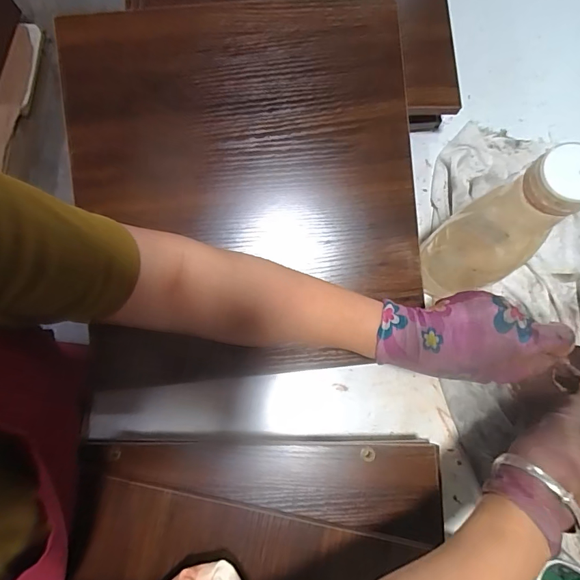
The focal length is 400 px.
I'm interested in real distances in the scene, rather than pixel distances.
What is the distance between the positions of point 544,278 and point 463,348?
0.194m

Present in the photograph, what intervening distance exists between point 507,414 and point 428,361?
157mm

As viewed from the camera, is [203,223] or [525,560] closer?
[525,560]

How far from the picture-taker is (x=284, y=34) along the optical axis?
415mm

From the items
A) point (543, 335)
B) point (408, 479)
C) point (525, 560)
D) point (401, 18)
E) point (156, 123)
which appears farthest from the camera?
point (401, 18)

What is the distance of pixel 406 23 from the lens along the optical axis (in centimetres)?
45.6

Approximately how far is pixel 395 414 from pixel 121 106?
17.05 inches

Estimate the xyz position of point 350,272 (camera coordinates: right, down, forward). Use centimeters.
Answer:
(6.3, -1.8, 42.0)

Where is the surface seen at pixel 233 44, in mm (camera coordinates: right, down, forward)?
(-58, -253, 415)

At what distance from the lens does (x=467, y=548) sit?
250 mm

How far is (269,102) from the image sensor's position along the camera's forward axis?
0.416 metres

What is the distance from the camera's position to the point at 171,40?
414mm

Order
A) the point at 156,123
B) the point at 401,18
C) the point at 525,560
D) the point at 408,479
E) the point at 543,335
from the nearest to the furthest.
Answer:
1. the point at 525,560
2. the point at 543,335
3. the point at 408,479
4. the point at 156,123
5. the point at 401,18

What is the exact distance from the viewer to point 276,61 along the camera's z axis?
0.416 metres

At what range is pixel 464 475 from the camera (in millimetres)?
414

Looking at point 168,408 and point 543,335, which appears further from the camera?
point 168,408

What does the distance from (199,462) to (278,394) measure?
0.371 ft

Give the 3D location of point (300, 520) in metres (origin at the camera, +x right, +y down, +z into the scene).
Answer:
(0.009, 0.195, 0.340)

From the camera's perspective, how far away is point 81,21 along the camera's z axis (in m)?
0.413

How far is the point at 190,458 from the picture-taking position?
35.3cm

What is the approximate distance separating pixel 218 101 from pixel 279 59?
76mm

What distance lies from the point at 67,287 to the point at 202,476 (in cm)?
20.0

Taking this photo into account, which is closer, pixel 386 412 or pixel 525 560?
pixel 525 560
